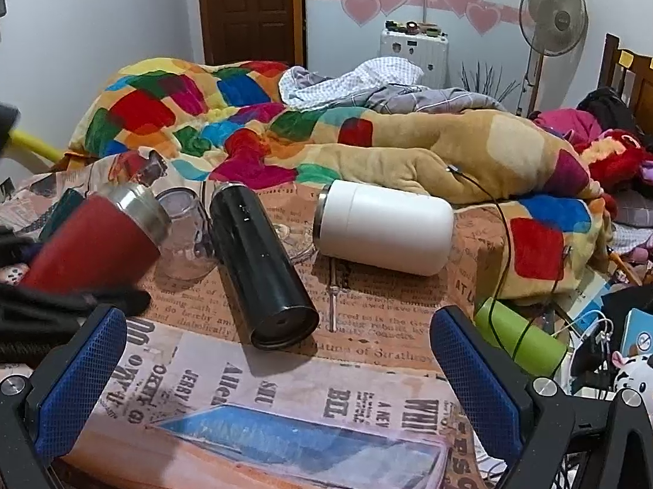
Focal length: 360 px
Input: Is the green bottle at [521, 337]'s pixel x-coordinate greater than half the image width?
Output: yes
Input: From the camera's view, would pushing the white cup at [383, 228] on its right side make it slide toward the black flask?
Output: yes
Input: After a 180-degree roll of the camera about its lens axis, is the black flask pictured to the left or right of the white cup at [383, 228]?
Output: right
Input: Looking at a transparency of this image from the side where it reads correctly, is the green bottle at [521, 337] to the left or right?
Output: right
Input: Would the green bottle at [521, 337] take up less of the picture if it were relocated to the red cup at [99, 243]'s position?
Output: no
